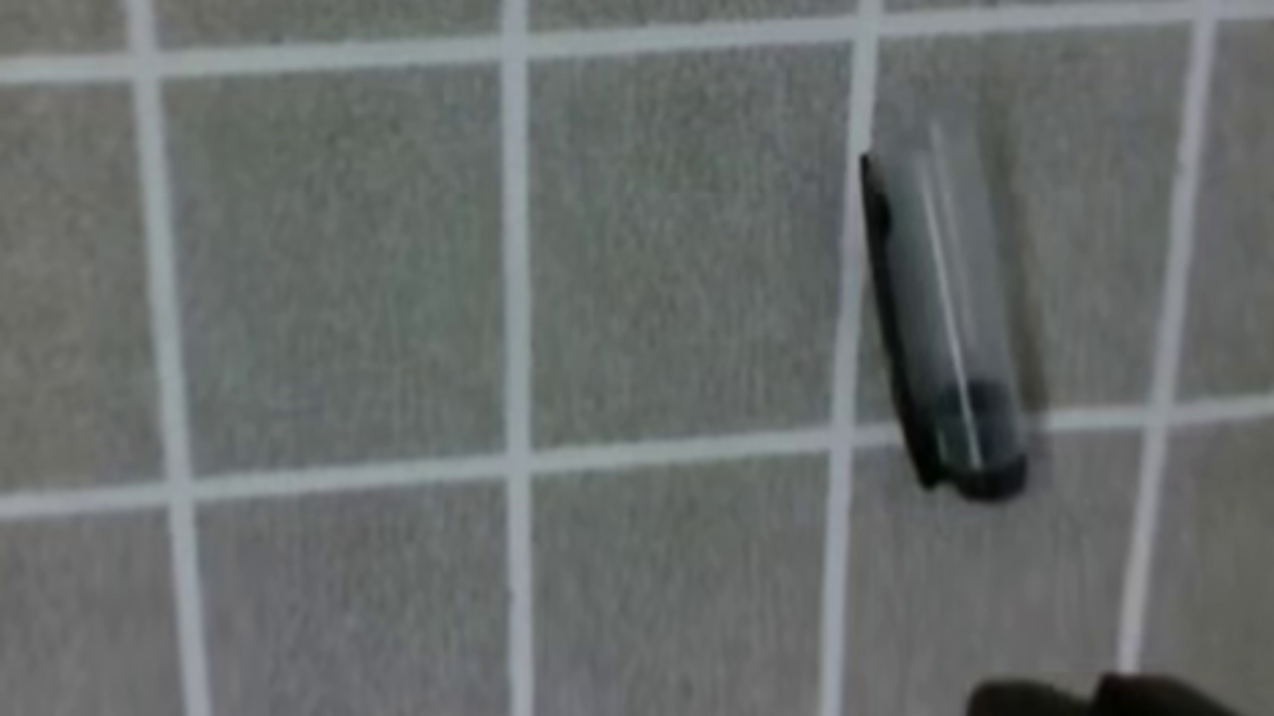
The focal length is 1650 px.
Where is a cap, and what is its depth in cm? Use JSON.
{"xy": [945, 325], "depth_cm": 18.6}
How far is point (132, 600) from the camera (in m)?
0.19
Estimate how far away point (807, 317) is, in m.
0.19
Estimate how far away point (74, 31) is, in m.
0.17
